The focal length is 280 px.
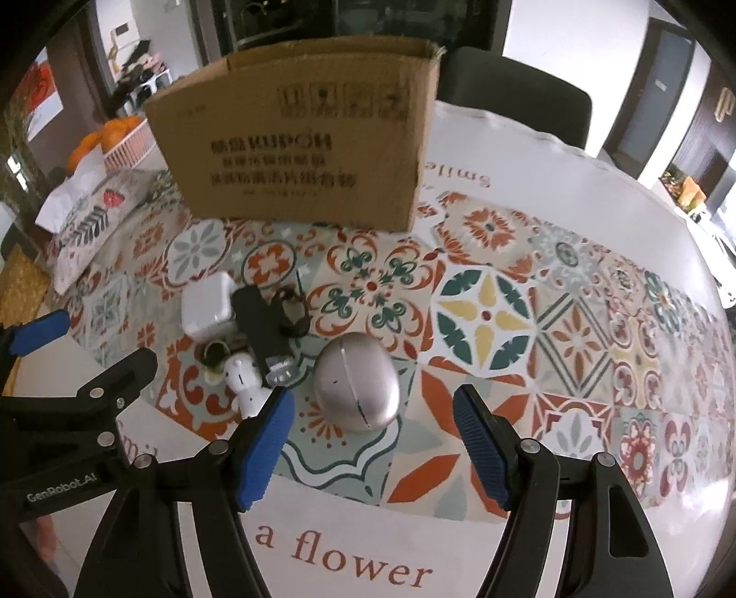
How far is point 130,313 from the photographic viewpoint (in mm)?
207

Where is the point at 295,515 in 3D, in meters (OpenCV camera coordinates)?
(-0.049, 0.126, 0.143)

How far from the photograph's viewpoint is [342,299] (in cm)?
21.1

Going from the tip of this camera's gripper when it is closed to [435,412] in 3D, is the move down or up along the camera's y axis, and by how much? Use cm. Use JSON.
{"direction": "down", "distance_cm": 2.6}

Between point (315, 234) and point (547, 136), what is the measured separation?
1.547 ft

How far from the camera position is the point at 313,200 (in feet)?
0.72

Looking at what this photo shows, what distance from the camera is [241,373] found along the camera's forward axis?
159mm

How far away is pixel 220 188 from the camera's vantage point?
0.697ft

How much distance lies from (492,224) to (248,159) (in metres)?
0.23

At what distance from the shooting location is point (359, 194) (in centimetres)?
20.5

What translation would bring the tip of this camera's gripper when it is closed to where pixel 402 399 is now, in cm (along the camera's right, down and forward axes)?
(1.8, 1.7, 4.9)

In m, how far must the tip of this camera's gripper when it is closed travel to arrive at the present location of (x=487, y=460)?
0.06

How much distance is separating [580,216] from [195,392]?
444mm

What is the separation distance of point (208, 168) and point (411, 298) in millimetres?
206

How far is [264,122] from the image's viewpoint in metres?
0.15

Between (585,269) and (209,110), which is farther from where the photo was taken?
(585,269)

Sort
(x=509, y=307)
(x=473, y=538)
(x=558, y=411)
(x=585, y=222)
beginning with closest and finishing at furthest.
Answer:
(x=473, y=538)
(x=558, y=411)
(x=509, y=307)
(x=585, y=222)

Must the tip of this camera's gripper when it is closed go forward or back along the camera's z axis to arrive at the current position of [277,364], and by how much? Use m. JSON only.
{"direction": "forward", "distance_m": 0.033}

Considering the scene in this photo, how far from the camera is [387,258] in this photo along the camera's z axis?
23.0 cm

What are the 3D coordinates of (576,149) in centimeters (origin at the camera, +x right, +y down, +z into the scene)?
(38.8, -31.8, 36.3)

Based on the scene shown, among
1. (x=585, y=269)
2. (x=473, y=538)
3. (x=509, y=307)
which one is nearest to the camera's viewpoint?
(x=473, y=538)

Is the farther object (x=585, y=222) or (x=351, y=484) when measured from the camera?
(x=585, y=222)

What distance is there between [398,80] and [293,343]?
0.609 feet

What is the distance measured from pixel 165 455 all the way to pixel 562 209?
1.557 ft

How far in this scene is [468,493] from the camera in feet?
0.49

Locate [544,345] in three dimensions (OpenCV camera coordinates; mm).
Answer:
(137, 22, 195)
